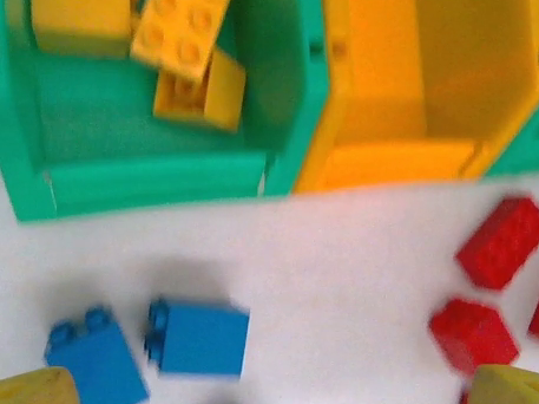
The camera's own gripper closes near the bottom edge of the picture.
The gap from the gripper tips to the containers at 159,183 is around 0.122 meters.
